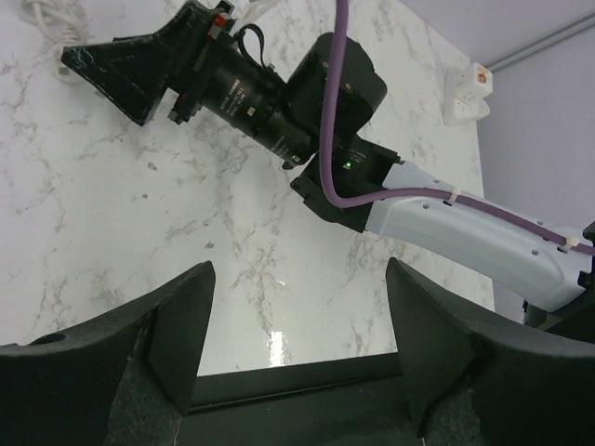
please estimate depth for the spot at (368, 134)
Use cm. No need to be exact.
62 centimetres
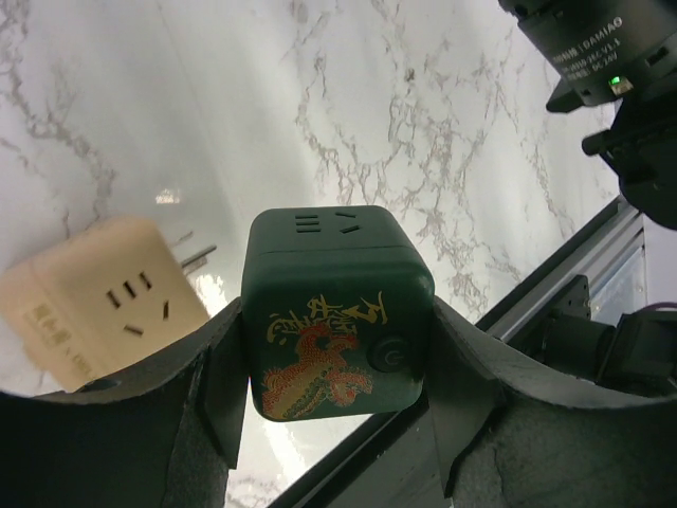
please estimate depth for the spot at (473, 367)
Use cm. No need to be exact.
9 centimetres
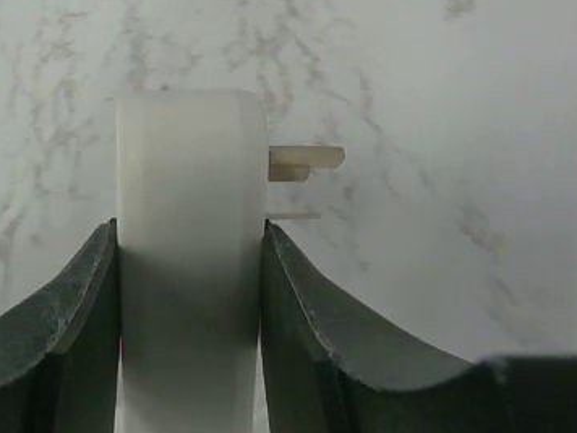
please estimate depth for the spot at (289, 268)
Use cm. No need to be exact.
11 centimetres
